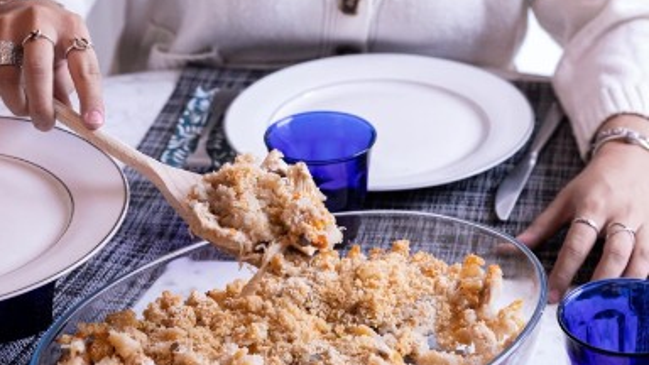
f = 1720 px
Measured from the camera, the dinner plate located at x=399, y=108 sits behind the wooden spoon located at x=154, y=174 by 33 cm.
The distance from the camera to point x=291, y=332 is 115 cm.
The camera is separated from the silver knife located at x=526, y=164 by 145 cm.
The camera is separated from point x=245, y=340 by 114 cm.
The camera depth at point x=313, y=129 is 143 cm.
The actual distance between the dinner plate located at x=399, y=108 and the wooden spoon located at x=154, y=174 is close to 39 cm.
The segment joining point x=245, y=340 and the silver knife located at x=526, y=164 has a length of 41 cm.
